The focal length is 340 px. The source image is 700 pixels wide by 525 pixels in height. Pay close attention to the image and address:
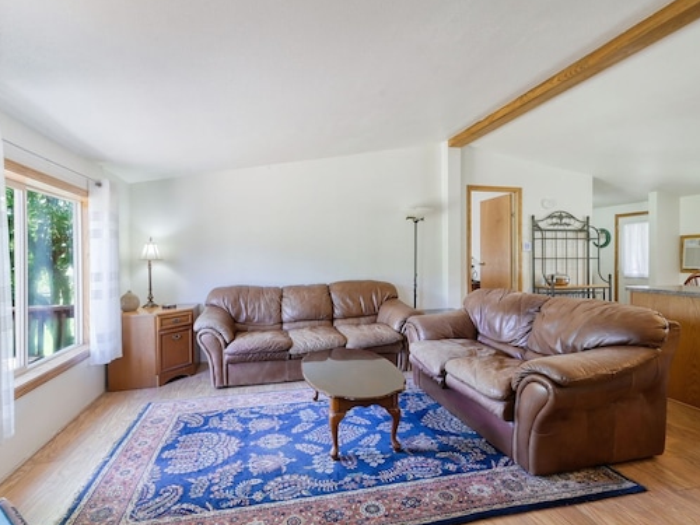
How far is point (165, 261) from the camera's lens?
3.76 m

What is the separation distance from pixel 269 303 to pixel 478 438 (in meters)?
2.38

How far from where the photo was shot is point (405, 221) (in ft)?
14.5

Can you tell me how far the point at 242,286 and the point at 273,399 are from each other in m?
1.44

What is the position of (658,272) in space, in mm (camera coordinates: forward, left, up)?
(5592, -4752, -140)

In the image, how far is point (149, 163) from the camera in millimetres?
3008

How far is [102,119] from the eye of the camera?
201 centimetres

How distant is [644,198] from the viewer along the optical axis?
6.05m

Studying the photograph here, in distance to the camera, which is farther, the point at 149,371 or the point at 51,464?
the point at 149,371

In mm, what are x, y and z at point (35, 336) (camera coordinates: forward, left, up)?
(2256, 2271, -532)

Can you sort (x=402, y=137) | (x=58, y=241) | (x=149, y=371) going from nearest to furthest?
(x=58, y=241) < (x=149, y=371) < (x=402, y=137)

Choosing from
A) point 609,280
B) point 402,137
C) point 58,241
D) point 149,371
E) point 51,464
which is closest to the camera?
point 51,464

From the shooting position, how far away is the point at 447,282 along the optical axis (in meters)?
4.48

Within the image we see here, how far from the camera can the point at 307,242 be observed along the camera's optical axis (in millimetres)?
4137

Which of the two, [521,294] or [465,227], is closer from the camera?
[521,294]

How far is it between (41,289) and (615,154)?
5.77 metres

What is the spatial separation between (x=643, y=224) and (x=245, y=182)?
694 centimetres

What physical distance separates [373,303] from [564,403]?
7.84ft

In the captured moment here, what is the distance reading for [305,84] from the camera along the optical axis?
7.00 ft

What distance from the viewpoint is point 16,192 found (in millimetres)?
2083

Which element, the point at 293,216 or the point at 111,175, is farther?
the point at 293,216

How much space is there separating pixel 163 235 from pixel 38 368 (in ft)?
6.22

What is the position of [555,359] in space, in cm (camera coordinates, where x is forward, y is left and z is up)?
(193, -110, -52)
